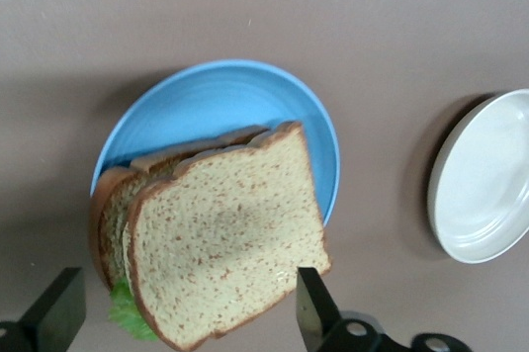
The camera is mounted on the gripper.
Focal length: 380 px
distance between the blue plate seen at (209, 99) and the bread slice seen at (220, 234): 9.9 centimeters
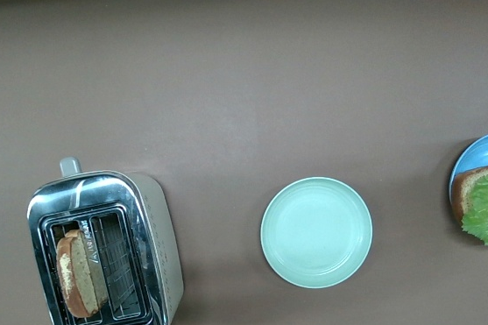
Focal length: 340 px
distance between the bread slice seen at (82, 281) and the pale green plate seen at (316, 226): 39.6 centimeters
